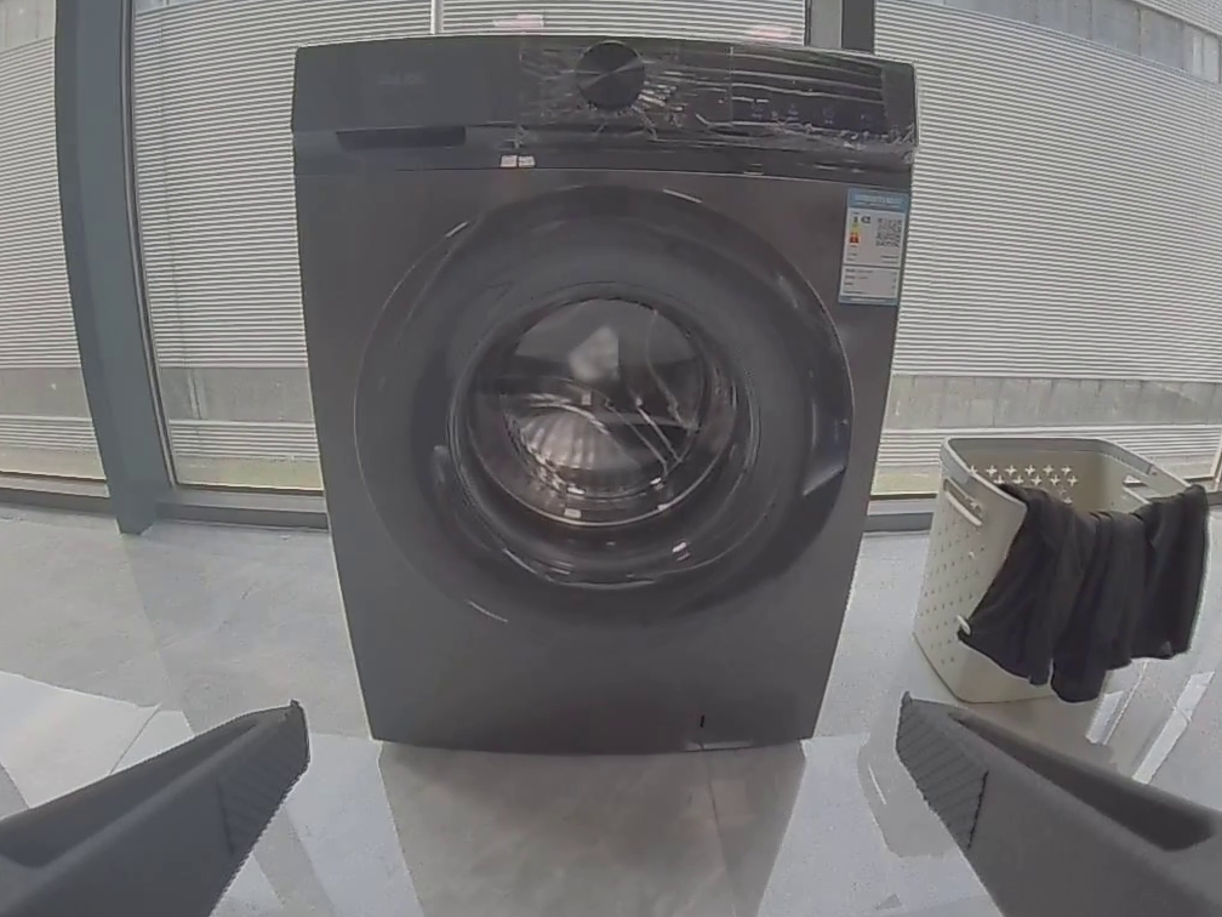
From the camera's view, to reach the basket at <972, 529>, which way must the grey washing machine at <601, 277> travel horizontally? -> right
Does the basket at <972, 529> need to move down or up in the image so that it reaches the grey washing machine at <601, 277>? -> up
From what you can see, is the grey washing machine at <601, 277> narrow enough to fit between fingers opened to 30 centimetres? Yes or no? -> no
